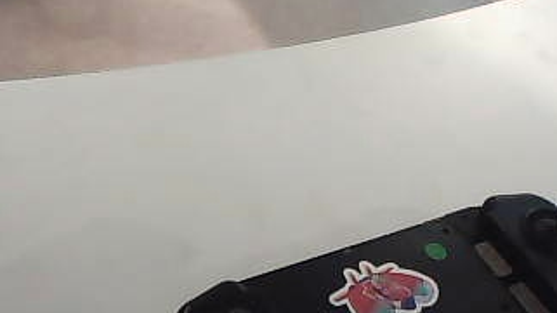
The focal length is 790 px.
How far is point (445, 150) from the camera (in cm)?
47.3
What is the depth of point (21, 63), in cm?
152.1
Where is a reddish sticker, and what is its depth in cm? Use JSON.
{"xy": [384, 293], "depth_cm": 35.1}
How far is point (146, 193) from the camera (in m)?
0.408
